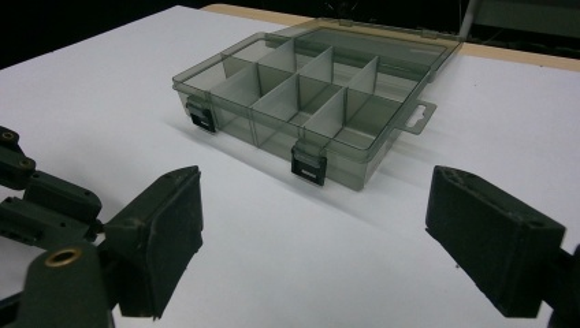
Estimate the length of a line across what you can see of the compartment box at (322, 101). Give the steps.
Real span ≈ 21.5 cm
Endpoints: (175, 82), (430, 115)
Apparent span = √((430 − 175)² + (115 − 82)²) = 257 px
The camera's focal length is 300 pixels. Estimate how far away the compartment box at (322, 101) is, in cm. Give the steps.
Depth = focal length × real span ÷ apparent span = 300 × 21.5 ÷ 257 = 25.1 cm
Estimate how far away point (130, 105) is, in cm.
32.3
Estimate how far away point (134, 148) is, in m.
0.269
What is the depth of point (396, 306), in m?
0.157
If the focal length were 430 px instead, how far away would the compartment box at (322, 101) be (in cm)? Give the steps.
Depth = focal length × real span ÷ apparent span = 430 × 21.5 ÷ 257 = 36.0 cm
